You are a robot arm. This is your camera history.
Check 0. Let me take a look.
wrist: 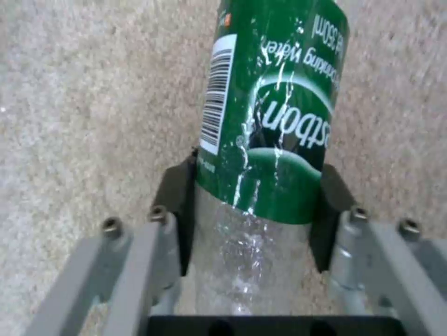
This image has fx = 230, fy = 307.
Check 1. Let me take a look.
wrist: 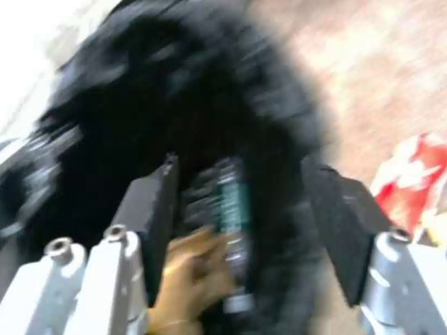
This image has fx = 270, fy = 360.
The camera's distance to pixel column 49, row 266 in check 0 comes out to 5.5 inches.
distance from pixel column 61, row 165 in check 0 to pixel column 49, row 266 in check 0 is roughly 1.9 inches
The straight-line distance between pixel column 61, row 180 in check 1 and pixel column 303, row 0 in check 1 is 36.7 inches.
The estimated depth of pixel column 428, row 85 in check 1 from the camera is 22.6 inches.
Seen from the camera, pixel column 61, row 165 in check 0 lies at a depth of 5.6 inches.
